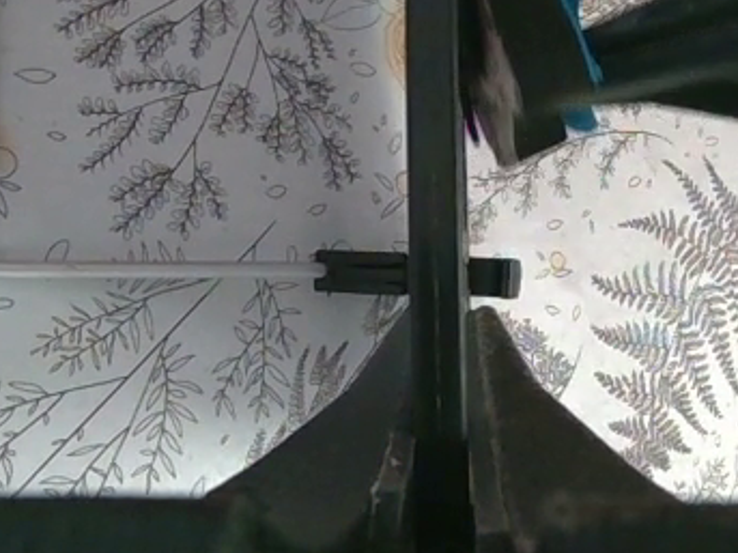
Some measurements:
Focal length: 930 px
Q1. what depth is the spot at pixel 9,7 at
Measure in cm.
A1. 25.8 centimeters from the camera.

Q2. Please tell me the depth of the spot at pixel 446,295 as seen from the camera. Measure in cm.
A2. Roughly 9.4 centimeters.

Q3. Tell me whether the spot at pixel 381,104 is closer to the camera than the spot at pixel 59,343.
A3. No

Q4. What's the camera depth reading for the spot at pixel 149,532 in cm?
A4. Looks like 3.5 centimeters.

Q5. How far do you reckon the spot at pixel 446,295 is from the spot at pixel 9,7 in cm?
A5. It's about 20.9 centimeters.

Q6. I need the depth offset of the spot at pixel 399,134 relative to the spot at pixel 511,480, please. Measure in cm.
A6. My estimate is 23.7 centimeters.

Q7. What's the 3D distance the spot at pixel 59,343 to the spot at pixel 149,532 in cm?
A7. My estimate is 23.2 centimeters.

Q8. Calculate the distance from the spot at pixel 381,104 to the spot at pixel 511,480. Measure in cm.
A8. The distance is about 24.8 centimeters.

